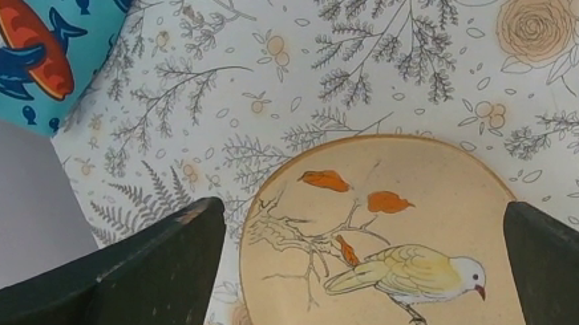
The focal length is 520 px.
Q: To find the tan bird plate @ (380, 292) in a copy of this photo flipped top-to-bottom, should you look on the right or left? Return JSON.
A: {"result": "right"}
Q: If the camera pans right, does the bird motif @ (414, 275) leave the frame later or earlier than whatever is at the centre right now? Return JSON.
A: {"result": "later"}
